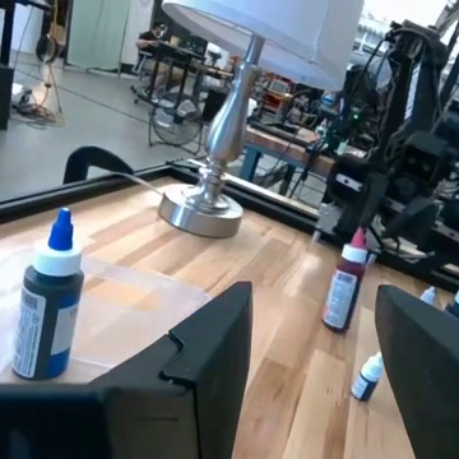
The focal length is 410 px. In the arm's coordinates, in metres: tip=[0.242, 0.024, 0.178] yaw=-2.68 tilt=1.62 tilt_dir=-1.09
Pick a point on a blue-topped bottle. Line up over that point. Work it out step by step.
Blue-topped bottle: at (54, 276)
Going straight down, the gripper lands: below the image
Gap right in the image ≈ -0.130 m
Gap up in the image ≈ 0.142 m
Image right, in the arm's axes = (cos(yaw), sin(yaw)) = (cos(-2.68), sin(-2.68)) = (-0.895, -0.445)
Image up, in the arm's axes = (-sin(yaw), cos(yaw)) = (0.445, -0.895)
Move = gap right * image right + gap up * image up = -0.130 * (-0.895, -0.445) + 0.142 * (0.445, -0.895) = (0.180, -0.069) m
Goal = tip + move = (0.242, 0.024) + (0.180, -0.069) = (0.422, -0.045) m
Distance to move = sqrt(0.180^2 + (-0.069)^2) = 0.193 m
Lined up to begin with (within 0.02 m)? 0.193 >= 0.02, so no
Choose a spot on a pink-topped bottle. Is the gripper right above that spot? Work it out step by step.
Pink-topped bottle: at (346, 286)
Going straight down, the gripper lands: below the image
Gap right in the image ≈ 0.101 m
Gap up in the image ≈ 0.332 m
Image right, in the arm's axes = (cos(yaw), sin(yaw)) = (cos(-2.68), sin(-2.68)) = (-0.895, -0.445)
Image up, in the arm's axes = (-sin(yaw), cos(yaw)) = (0.445, -0.895)
Move = gap right * image right + gap up * image up = 0.101 * (-0.895, -0.445) + 0.332 * (0.445, -0.895) = (0.057, -0.342) m
Goal = tip + move = (0.242, 0.024) + (0.057, -0.342) = (0.299, -0.318) m
Distance to move = sqrt(0.057^2 + (-0.342)^2) = 0.347 m
Lined up (within 0.02 m)? 0.347 >= 0.02, so no
